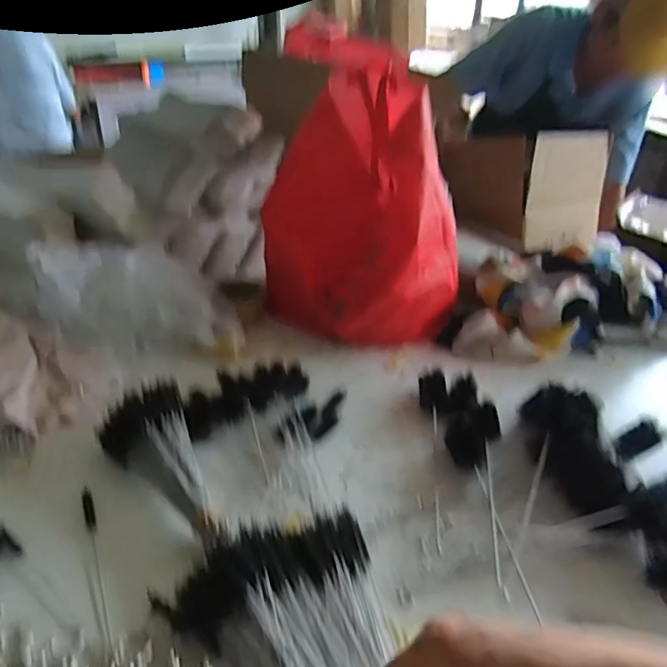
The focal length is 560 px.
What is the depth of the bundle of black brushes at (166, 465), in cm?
54.7
